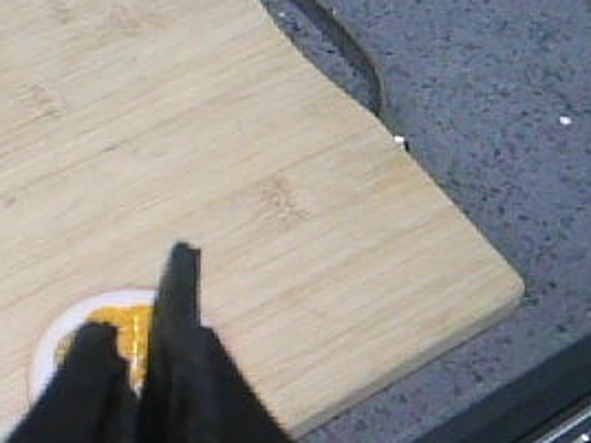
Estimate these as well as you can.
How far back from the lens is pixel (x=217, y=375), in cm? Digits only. 10.8
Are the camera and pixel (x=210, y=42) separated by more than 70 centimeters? no
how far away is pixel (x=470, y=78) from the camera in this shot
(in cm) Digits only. 40.7
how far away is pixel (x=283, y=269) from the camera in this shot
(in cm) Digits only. 33.4
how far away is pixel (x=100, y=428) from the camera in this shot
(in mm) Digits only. 98
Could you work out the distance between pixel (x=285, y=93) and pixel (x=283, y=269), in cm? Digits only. 7.0
